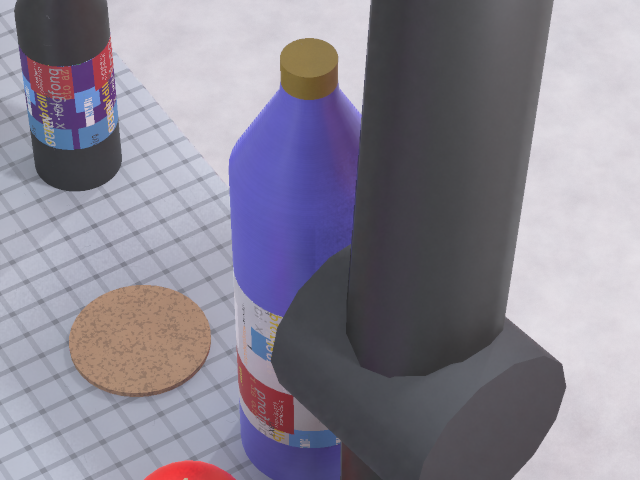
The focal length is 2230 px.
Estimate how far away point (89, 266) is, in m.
1.466
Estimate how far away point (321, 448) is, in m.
1.315
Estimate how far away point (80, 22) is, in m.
1.410
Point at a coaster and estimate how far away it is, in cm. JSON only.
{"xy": [140, 340], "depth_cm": 141.7}
